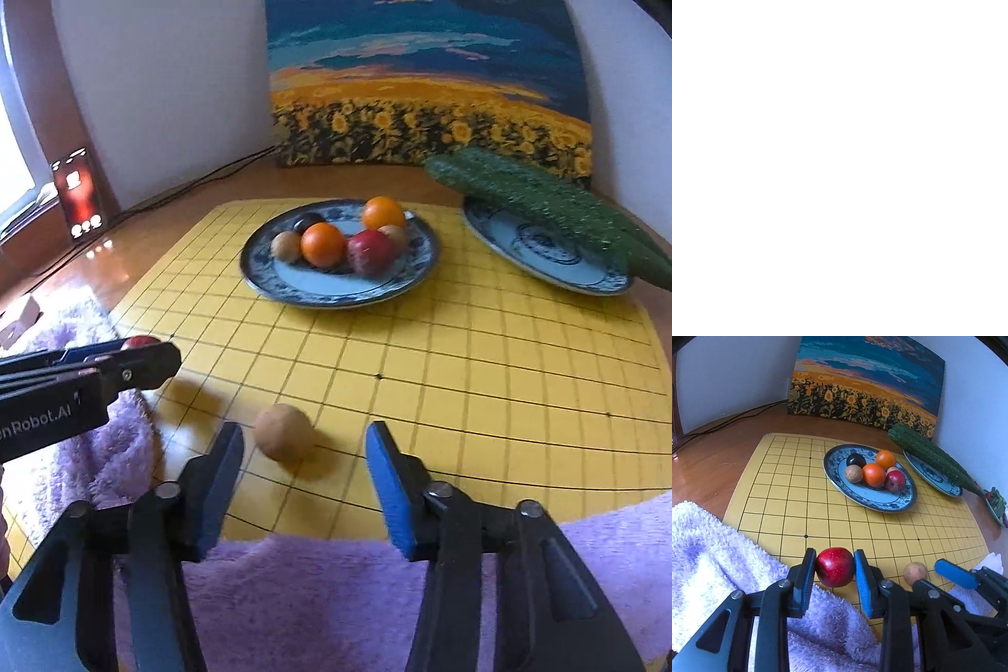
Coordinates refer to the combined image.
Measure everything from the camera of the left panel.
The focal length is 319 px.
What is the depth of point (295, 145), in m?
0.403
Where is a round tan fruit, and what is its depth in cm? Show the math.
Pixel: (283, 431)
Edge pixels: (263, 409), (303, 458)
Apparent size = √((303 − 263)² + (458 − 409)²) = 63 px
True size ≈ 2.6 cm
Depth = focal length × true size ÷ apparent size = 319 × 2.6 ÷ 63 = 13.2 cm
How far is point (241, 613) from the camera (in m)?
0.079
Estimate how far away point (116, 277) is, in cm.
29.7
